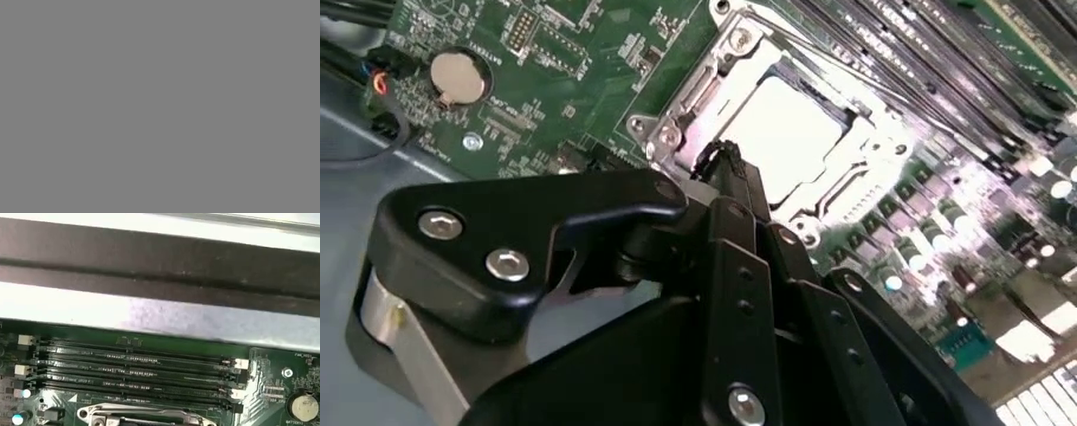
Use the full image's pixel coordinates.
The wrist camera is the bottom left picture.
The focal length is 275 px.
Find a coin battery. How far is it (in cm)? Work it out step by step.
Location: (303, 406)
Endpoints: (295, 399), (315, 418)
Span in the image = √((315 - 295)² + (418 - 399)²) = 28 px
True span ≈ 2.0 cm
Distance = focal length · true span / span in the image = 275 · 2.0 / 28 = 19.6 cm
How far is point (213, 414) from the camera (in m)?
0.203
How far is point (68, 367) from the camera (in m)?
0.200
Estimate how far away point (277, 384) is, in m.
0.204
